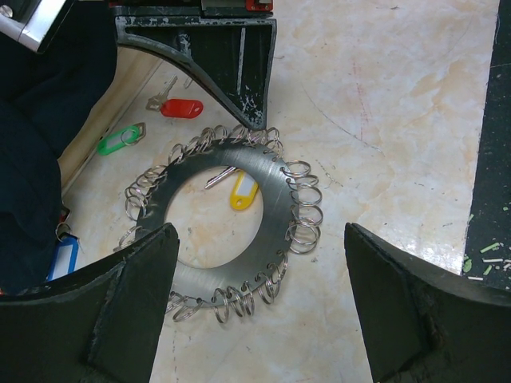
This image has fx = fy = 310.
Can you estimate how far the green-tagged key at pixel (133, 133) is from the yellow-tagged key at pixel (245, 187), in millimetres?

147

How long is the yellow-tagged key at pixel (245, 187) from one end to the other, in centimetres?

3.0

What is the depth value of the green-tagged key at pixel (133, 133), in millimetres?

319

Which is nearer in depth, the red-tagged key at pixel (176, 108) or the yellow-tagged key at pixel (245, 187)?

yellow-tagged key

